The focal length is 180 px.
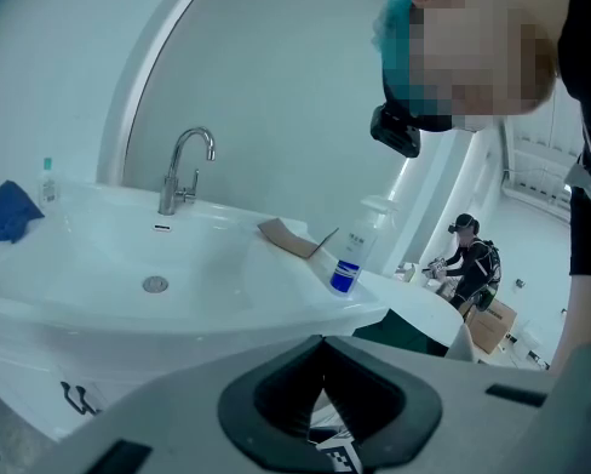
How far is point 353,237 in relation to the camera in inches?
15.26

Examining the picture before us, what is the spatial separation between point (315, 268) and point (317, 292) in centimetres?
12.0

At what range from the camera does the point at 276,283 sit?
44.0 cm

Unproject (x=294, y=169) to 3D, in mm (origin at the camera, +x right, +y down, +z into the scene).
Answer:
(-7, -335, 880)

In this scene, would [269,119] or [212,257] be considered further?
[269,119]

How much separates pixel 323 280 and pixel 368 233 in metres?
0.176

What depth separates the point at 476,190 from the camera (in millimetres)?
1939

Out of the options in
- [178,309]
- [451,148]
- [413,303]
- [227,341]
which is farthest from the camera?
[451,148]

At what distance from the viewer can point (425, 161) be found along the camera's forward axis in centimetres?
110.5

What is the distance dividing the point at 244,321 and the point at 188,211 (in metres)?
0.467

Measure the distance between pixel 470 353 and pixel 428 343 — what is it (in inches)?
11.37

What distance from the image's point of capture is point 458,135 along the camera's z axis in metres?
1.322

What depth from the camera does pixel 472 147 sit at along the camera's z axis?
1478mm

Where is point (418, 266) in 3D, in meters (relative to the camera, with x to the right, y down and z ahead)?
(1.426, 0.329, 1.812)

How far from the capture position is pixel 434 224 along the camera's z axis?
68.16 inches

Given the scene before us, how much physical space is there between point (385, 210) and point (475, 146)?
2479 millimetres

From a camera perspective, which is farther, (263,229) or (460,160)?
(460,160)

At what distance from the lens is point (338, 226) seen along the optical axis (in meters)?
1.163

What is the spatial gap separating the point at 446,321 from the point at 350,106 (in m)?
1.405

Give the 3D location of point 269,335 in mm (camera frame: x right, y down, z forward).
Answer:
(-41, 143, 248)

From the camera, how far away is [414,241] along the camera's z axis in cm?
167.0

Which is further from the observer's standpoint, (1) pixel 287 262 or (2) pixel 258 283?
(1) pixel 287 262

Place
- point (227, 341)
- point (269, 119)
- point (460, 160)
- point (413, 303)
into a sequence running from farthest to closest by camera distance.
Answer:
point (460, 160) > point (413, 303) > point (269, 119) > point (227, 341)
